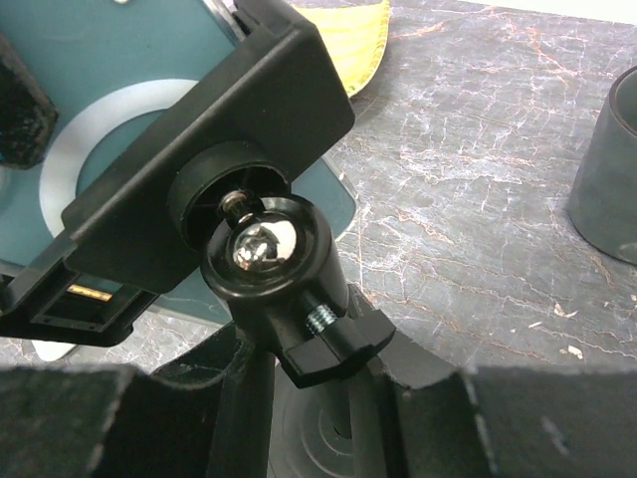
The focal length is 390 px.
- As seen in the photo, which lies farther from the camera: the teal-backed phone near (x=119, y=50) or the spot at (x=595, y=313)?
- the spot at (x=595, y=313)
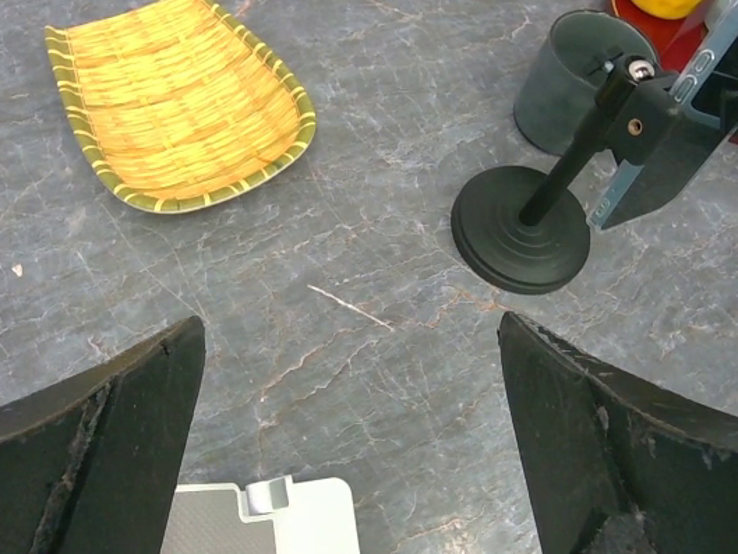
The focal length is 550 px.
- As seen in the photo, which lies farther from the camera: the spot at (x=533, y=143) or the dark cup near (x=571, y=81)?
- the spot at (x=533, y=143)
